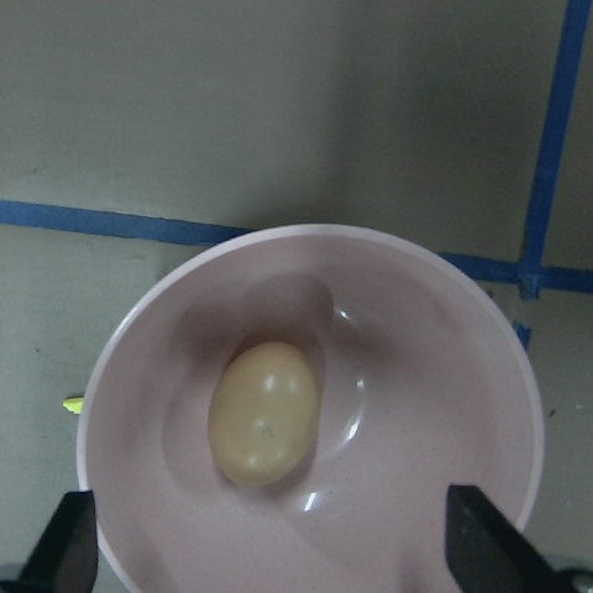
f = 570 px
Does reaching the pink bowl at pixel (431, 398) mean moving the hand left or right?
A) right
B) left

A

State the up/down offset of the pink bowl at pixel (431, 398) from the gripper's pointing line in the gripper's own frame.

1.2 cm up

Project the fingertip-to-egg at pixel (263, 413) vector onto the approach axis: how long is it?
A) 7.8 cm
B) 12.3 cm
C) 4.9 cm
D) 19.3 cm

C

How far ahead of the fingertips is the pink bowl at pixel (431, 398), measured along the gripper's pointing direction?
A) 18.5 cm
B) 3.6 cm
C) 6.2 cm
D) 10.7 cm

C

